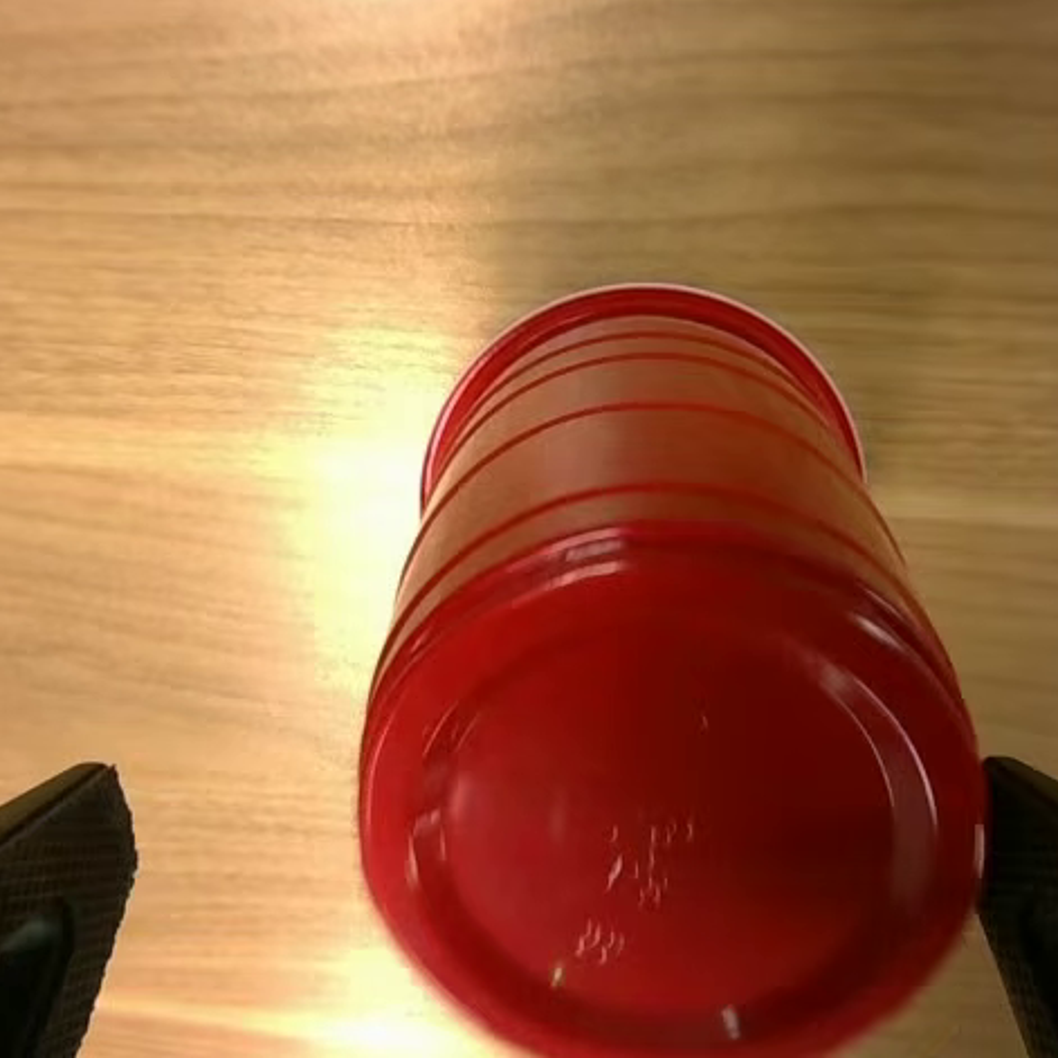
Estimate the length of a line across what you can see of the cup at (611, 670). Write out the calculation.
Physical size ≈ 5.2 cm
Opposite edges: (378, 670), (951, 670)
Apparent size = 951 − 378 = 573 px
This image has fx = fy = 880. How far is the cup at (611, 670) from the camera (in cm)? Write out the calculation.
Depth = focal length × physical size ÷ apparent size = 880 × 5.2 ÷ 573 = 8.0 cm
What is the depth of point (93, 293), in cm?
18.4
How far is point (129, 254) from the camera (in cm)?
18.0
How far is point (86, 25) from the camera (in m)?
0.17
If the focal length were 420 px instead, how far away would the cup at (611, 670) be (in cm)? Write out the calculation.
Depth = focal length × physical size ÷ apparent size = 420 × 5.2 ÷ 573 = 3.8 cm
